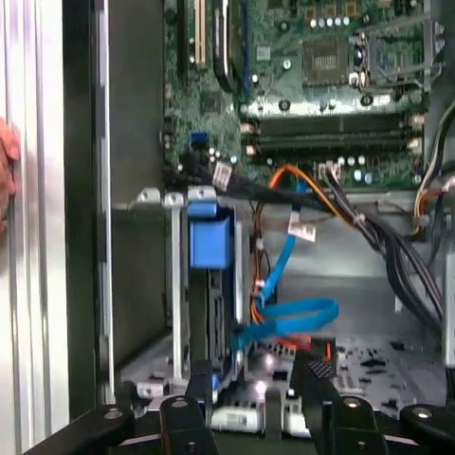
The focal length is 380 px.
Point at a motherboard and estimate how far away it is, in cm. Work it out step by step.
Pixel: (311, 84)
Endpoints: (164, 95), (427, 95)
Size in the image = 427 - 164 = 263 px
Real size ≈ 24.7 cm
Depth = focal length · real size / size in the image = 380 · 24.7 / 263 = 35.7 cm
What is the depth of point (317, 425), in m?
0.12
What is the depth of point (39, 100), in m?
0.43
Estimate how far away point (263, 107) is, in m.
0.36
